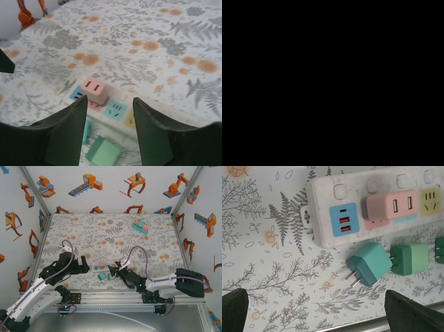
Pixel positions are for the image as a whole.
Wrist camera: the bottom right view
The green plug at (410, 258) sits 31 cm from the camera.
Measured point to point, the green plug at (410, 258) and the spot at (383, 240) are 4 cm apart.
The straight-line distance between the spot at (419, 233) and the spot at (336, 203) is 16 cm.
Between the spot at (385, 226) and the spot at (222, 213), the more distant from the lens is the spot at (385, 226).
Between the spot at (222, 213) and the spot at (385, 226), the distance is 19 cm.
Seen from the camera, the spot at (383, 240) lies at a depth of 32 cm.
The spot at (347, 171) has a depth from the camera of 29 cm.
